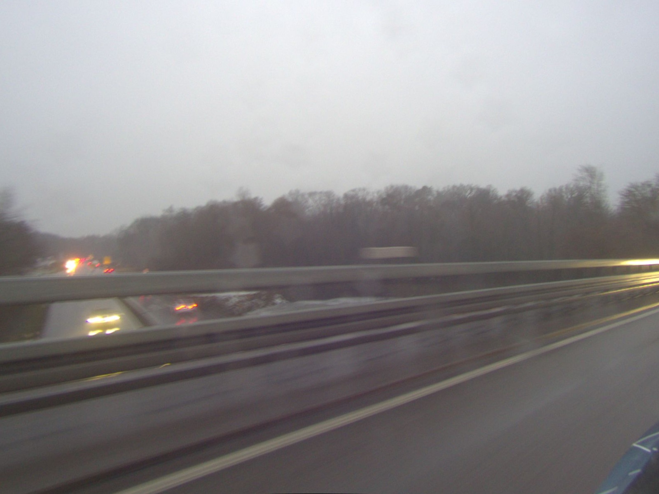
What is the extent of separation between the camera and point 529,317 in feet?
27.4

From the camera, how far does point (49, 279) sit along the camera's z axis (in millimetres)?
2981

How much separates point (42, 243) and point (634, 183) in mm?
57799

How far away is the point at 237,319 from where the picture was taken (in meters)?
43.0

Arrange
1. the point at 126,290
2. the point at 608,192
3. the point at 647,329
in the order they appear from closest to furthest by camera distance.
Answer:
the point at 126,290 < the point at 647,329 < the point at 608,192

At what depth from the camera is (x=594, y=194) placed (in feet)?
95.2

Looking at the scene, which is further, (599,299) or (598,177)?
(598,177)

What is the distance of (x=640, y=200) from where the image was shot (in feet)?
109

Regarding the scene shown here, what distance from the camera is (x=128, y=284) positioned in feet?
11.0

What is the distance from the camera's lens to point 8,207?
42036mm

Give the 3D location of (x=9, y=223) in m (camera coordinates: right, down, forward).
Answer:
(-32.04, -2.25, 39.95)

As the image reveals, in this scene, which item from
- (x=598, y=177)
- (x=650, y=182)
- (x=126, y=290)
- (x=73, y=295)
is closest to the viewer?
(x=73, y=295)

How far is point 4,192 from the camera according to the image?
138 ft

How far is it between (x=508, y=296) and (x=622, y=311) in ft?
15.8

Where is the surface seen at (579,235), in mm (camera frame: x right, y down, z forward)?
(14024, -637, 23425)

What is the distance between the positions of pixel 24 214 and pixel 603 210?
173 ft

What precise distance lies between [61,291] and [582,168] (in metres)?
33.9

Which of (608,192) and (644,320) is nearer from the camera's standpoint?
(644,320)

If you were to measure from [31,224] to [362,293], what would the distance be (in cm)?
4822

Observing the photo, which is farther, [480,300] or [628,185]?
[628,185]

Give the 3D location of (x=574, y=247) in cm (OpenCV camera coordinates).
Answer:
(1471, 3, 2506)

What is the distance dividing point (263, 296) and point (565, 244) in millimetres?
24273

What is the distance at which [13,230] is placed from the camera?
4051cm
